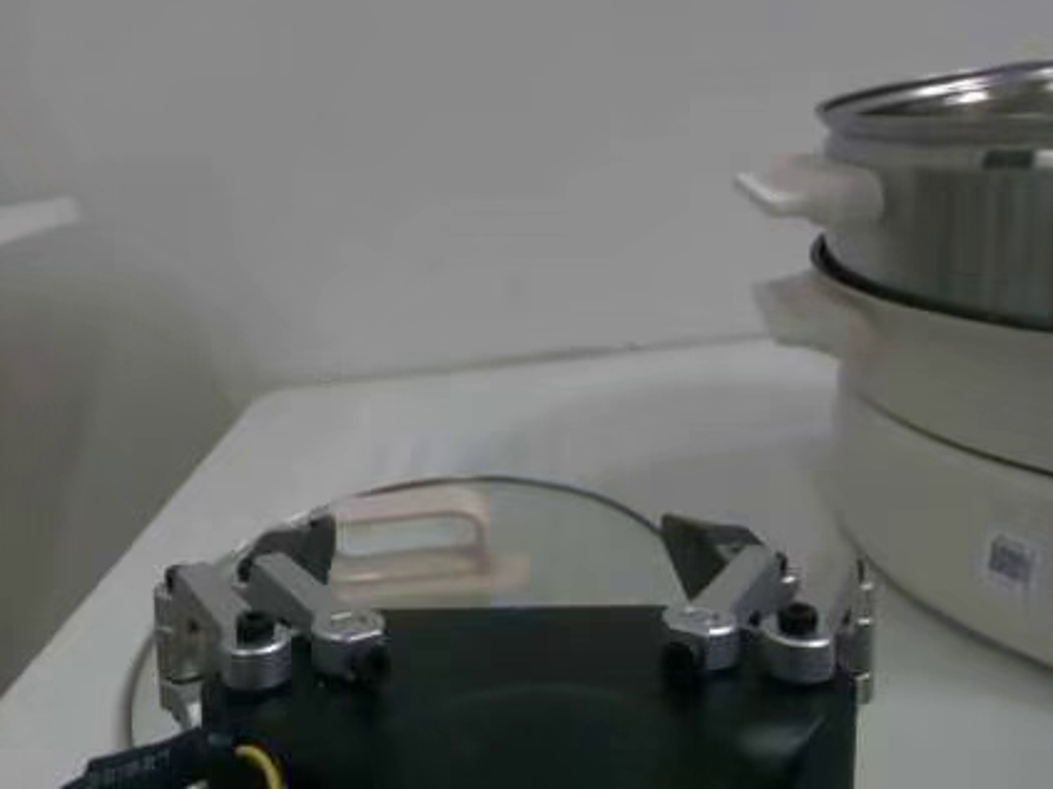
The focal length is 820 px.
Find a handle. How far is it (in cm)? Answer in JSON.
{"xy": [812, 319], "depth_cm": 36.5}
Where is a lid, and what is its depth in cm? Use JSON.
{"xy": [1034, 90], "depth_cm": 45.5}
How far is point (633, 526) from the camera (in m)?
0.464
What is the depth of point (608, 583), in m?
0.418
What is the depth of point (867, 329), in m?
0.344
